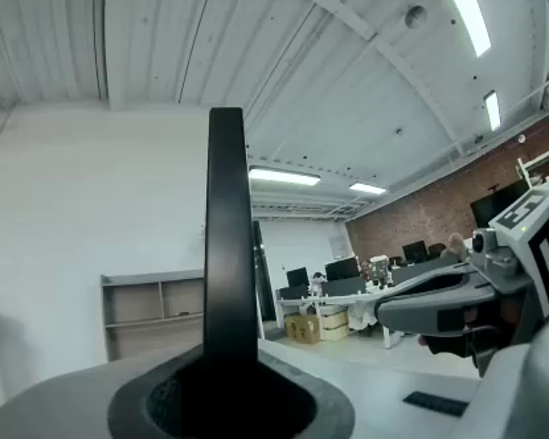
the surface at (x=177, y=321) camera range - 0.821 meters
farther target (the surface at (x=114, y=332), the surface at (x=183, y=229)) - The surface at (x=183, y=229)
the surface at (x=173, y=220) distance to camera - 1.046 meters
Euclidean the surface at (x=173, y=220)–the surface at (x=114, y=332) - 0.683 meters
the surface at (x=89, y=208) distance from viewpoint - 0.779 meters
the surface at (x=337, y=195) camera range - 4.479 meters
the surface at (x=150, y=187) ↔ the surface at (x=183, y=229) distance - 0.333 meters
